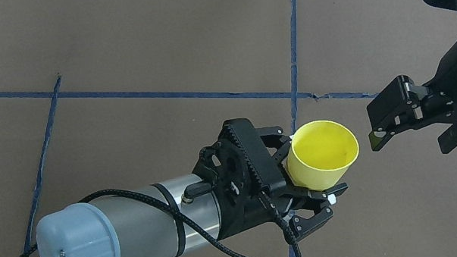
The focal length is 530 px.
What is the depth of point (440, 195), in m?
0.838
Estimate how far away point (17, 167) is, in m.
0.853
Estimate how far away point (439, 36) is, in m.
0.941
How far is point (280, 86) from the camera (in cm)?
90.0
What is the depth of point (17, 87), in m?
0.897
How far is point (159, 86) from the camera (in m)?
0.900
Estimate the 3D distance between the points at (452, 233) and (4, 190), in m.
0.700
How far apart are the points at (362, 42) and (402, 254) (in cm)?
37.6
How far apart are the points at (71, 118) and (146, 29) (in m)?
0.204
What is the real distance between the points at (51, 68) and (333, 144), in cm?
55.4
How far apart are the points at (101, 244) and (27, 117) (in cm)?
53.9
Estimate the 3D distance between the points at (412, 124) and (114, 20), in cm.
65.0
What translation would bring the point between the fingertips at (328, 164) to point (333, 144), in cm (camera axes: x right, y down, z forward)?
0.5, -2.5, -0.8
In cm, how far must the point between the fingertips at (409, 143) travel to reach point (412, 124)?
7.7
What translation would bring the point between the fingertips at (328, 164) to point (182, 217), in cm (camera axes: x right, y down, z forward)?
-14.3, 4.7, -16.1
